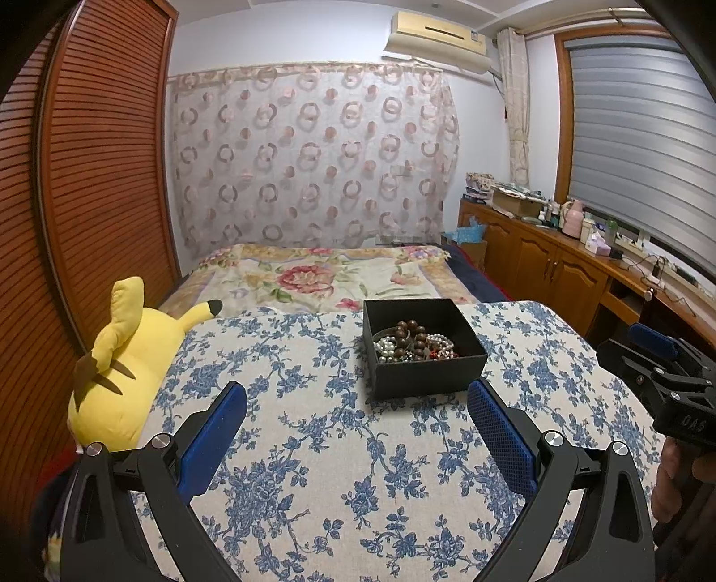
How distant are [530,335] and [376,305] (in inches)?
10.90

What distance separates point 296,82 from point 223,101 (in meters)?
0.570

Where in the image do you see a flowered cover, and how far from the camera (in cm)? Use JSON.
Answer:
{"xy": [322, 278], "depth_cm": 122.2}

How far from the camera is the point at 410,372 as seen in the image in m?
0.276

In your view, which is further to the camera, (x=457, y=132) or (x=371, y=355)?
(x=457, y=132)

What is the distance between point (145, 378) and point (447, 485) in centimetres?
56.9

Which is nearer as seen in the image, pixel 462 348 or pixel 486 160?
pixel 462 348

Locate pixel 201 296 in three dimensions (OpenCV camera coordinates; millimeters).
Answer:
(-606, -31, 944)

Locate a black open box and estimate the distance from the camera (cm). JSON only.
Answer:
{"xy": [430, 376], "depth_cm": 28.3}

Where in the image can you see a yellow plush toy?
[117,372]

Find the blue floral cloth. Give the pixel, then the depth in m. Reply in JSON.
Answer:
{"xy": [336, 475], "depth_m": 0.216}

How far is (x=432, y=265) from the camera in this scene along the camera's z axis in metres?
1.368

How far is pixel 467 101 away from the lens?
1.747 meters

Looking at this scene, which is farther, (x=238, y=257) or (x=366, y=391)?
(x=238, y=257)

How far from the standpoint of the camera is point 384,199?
209.7cm

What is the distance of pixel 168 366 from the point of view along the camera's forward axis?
493mm

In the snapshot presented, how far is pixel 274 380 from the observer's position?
1.036ft

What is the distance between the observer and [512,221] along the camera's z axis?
158.3 cm

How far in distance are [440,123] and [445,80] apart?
42.4 cm

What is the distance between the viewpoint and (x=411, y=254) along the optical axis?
1502 millimetres

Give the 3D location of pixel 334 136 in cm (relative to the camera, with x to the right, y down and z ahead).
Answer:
(-18.0, -126.1, 179.4)
